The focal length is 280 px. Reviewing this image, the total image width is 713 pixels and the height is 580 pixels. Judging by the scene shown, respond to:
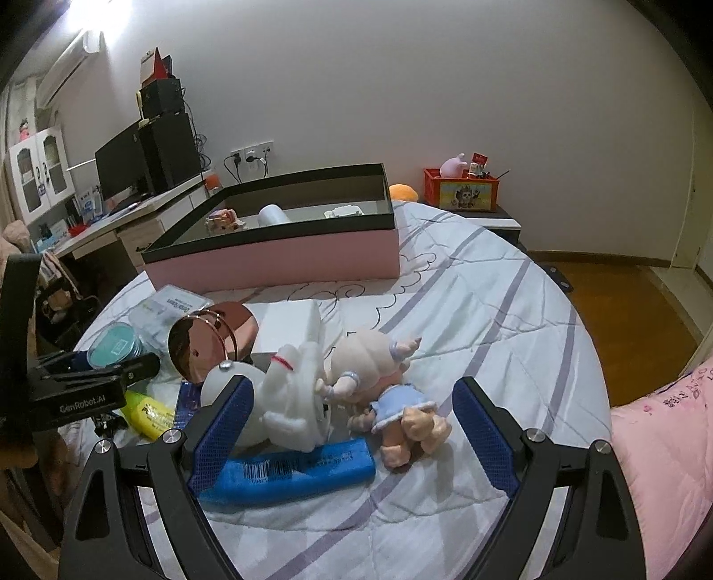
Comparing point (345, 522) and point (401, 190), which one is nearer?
point (345, 522)

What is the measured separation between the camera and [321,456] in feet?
0.38

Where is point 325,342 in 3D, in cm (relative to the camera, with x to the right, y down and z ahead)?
(-1.7, 2.5, 18.8)

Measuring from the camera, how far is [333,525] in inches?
3.71

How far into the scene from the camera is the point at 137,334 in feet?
0.59

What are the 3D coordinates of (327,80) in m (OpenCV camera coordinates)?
(-0.108, -1.036, 0.949)

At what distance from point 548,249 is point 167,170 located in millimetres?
2167

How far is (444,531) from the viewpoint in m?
0.08

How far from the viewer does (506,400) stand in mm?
129

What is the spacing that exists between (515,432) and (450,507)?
0.183 ft

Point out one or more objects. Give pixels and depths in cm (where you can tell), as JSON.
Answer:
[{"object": "blue barcoded pack", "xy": [294, 473], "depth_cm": 10.8}, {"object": "blue dress", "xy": [396, 414]}, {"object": "white plush toy", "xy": [294, 402], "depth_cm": 10.9}]

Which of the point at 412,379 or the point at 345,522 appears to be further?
the point at 412,379

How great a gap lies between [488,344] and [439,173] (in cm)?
125.4

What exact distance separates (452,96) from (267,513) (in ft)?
4.85

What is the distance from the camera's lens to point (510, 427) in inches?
2.83

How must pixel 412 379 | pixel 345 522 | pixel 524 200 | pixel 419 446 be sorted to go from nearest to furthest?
pixel 345 522, pixel 419 446, pixel 412 379, pixel 524 200

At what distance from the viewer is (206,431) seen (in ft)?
0.24

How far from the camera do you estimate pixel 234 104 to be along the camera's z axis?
1006 mm
